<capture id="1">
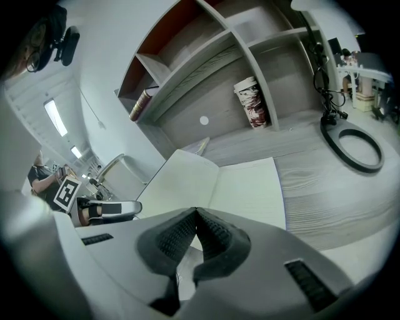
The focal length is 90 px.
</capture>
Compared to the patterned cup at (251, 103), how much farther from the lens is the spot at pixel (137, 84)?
The spot at pixel (137, 84) is farther by 14.6 centimeters.
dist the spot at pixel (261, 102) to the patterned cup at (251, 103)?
Just about 4.0 centimeters.
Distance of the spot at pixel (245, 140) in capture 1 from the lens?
The camera is 32.1 centimeters from the spot at pixel (245, 140) in capture 1.
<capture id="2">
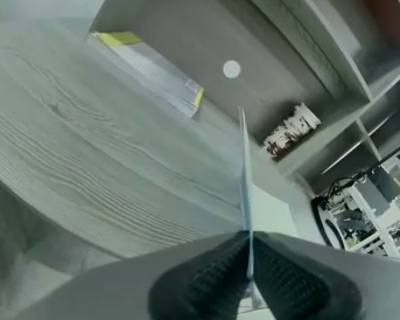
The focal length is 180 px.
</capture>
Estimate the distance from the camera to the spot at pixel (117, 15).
Its depth is about 33.4 centimeters.
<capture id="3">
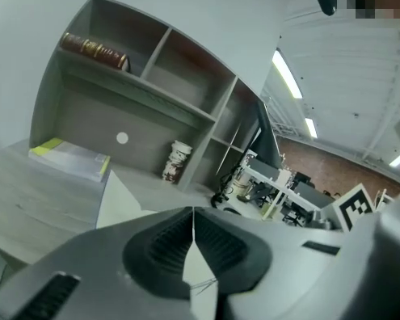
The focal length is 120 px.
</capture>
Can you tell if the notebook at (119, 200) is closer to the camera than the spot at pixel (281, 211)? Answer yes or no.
Yes
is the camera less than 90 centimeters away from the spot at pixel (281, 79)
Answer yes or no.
No
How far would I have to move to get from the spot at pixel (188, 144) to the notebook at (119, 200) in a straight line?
They're about 42.5 centimeters apart.
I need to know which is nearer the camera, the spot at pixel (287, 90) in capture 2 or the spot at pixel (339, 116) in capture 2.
The spot at pixel (339, 116) in capture 2 sits closer.
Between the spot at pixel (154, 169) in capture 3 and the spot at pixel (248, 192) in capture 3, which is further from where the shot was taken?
The spot at pixel (248, 192) in capture 3.
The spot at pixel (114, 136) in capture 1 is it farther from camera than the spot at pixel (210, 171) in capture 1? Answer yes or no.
Yes
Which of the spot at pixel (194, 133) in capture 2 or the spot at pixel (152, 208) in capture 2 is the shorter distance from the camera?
The spot at pixel (152, 208) in capture 2 is closest.
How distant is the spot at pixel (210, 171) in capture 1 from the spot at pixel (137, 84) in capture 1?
Straight line: 65.8 centimeters.
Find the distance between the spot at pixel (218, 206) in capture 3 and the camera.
50.7 centimeters or so.
